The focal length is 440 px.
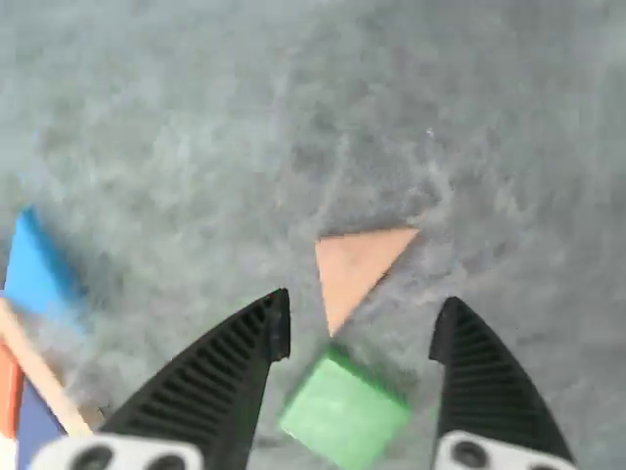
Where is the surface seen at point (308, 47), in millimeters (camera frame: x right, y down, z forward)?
(0, -59, 143)

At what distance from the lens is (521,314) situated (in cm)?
15.3

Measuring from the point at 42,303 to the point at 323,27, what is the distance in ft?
0.454

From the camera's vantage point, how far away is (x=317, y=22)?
14.1 centimetres

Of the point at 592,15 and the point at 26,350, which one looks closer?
the point at 592,15

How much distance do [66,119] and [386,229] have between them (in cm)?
11.9

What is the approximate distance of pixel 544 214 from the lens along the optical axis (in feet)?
0.474

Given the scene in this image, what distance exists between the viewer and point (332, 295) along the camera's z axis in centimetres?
15.5

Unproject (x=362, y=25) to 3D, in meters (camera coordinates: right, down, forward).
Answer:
(0.017, -0.064, 0.140)

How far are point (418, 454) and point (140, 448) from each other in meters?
0.128

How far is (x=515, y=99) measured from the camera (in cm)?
13.8

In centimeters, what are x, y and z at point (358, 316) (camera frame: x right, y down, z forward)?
(1.8, 3.1, 16.0)

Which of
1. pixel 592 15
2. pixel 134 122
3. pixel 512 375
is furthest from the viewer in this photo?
pixel 134 122

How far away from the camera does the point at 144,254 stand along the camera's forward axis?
16.5 centimetres

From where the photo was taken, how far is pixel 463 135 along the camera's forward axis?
14.2 centimetres

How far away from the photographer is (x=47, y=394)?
0.566 ft

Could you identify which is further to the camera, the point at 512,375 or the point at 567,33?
the point at 567,33

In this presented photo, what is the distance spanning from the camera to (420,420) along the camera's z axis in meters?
0.166

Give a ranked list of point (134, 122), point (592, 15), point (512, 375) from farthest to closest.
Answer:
1. point (134, 122)
2. point (592, 15)
3. point (512, 375)

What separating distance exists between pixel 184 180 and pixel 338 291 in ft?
0.219

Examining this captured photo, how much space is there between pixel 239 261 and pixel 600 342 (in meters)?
0.127

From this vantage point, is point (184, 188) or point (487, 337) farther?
point (184, 188)

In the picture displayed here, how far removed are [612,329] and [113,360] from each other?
0.182 meters
